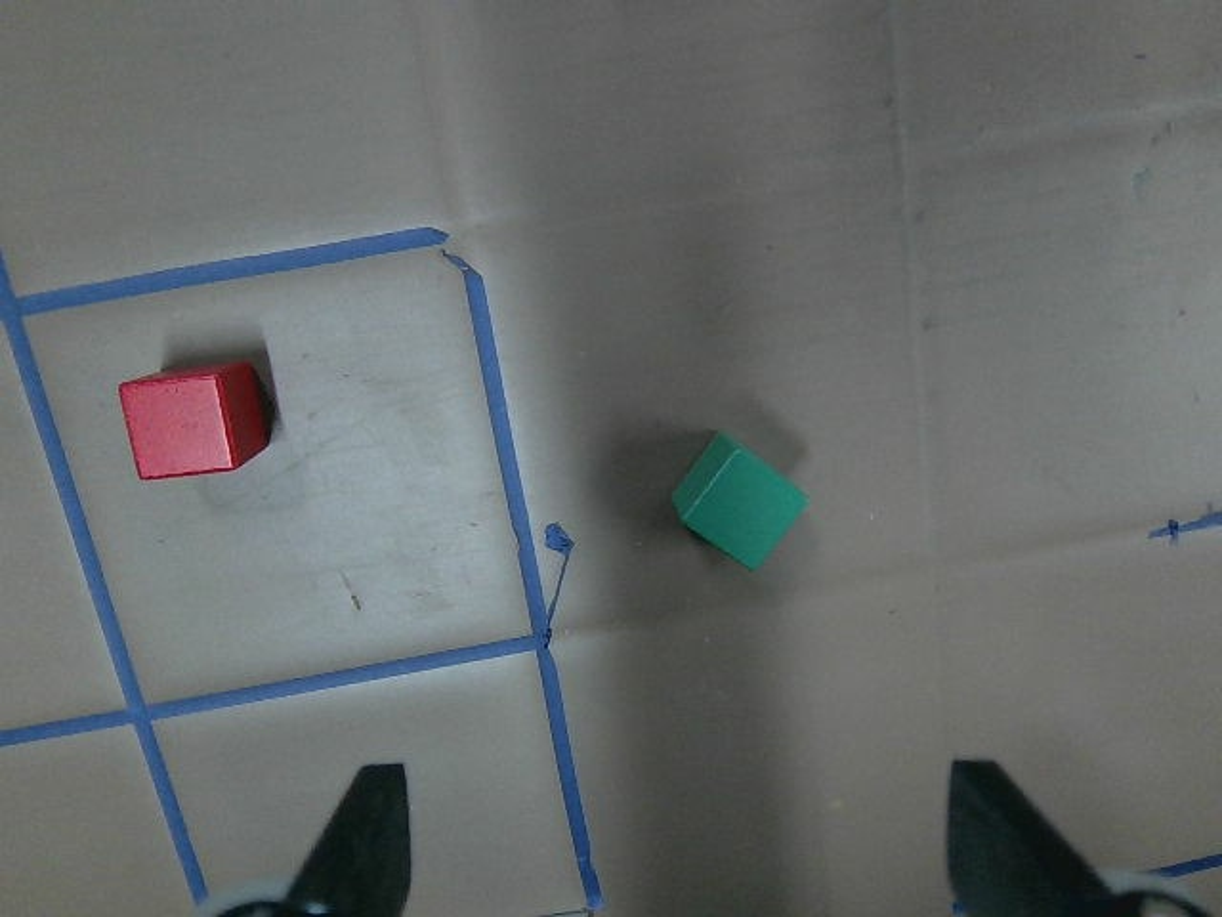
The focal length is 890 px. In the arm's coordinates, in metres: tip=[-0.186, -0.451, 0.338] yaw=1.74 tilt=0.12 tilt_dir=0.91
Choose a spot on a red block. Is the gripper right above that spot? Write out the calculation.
Red block: at (197, 421)
Spot straight below the gripper: (594, 445)
Offset right in the image ~ -0.194 m
Offset up in the image ~ 0.026 m
Image right, in the arm's axes = (cos(yaw), sin(yaw)) = (cos(1.74), sin(1.74)) = (-0.168, 0.986)
Image up, in the arm's axes = (-sin(yaw), cos(yaw)) = (-0.986, -0.168)
Move = offset right * image right + offset up * image up = -0.194 * (-0.168, 0.986) + 0.026 * (-0.986, -0.168) = (0.007, -0.196) m
New position = tip + move = (-0.186, -0.451) + (0.007, -0.196) = (-0.179, -0.647) m
Distance to move = sqrt(0.007**2 + (-0.196)**2) = 0.196 m
Lined up (within 0.02 m)? 0.196 >= 0.02, so no
